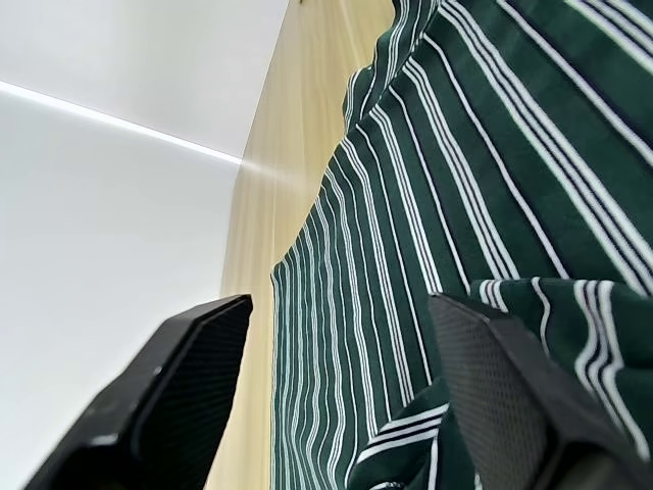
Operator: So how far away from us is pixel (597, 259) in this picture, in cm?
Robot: ~9.5 centimetres.
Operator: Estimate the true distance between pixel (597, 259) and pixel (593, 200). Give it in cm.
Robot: ~2.0 centimetres.
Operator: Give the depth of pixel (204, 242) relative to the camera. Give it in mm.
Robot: ~803 millimetres.
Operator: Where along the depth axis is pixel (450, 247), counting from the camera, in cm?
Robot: ~14.9 centimetres.
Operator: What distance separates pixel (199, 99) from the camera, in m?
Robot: ~0.815 metres.
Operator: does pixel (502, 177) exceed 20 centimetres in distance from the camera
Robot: No.
